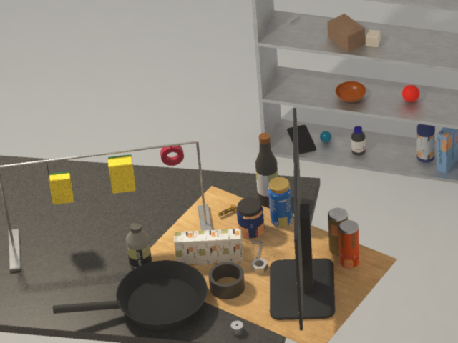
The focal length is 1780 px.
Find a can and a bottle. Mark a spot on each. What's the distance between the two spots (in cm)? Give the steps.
Can: pixel (348, 244), depth ≈ 467.0 cm
Bottle: pixel (138, 246), depth ≈ 471.0 cm
Gap in the image plane ≈ 55.4 cm
Depth gap = 471.0 - 467.0 = 4.0 cm
Distance = sqrt(gap in the image plane^2 + depth gap^2) = sqrt(55.4^2 + 4.0^2) = 55.5 cm
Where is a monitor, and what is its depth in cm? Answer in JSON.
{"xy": [311, 268], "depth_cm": 459.5}
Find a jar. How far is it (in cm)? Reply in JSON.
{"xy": [280, 201], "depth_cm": 480.8}
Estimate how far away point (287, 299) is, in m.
4.648
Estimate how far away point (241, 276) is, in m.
4.670
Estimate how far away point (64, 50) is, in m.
7.064
